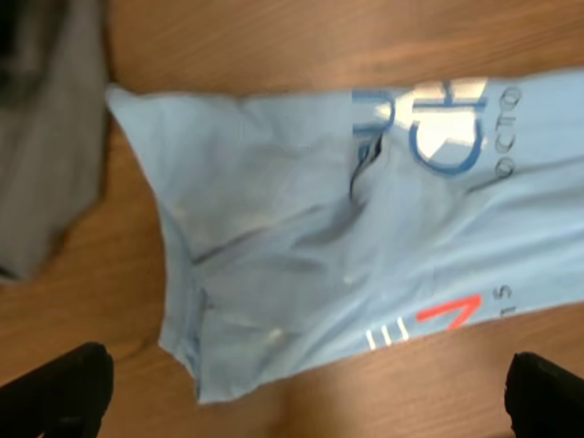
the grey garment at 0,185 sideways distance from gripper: left 18.7 centimetres
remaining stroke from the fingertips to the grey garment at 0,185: 16.0 centimetres
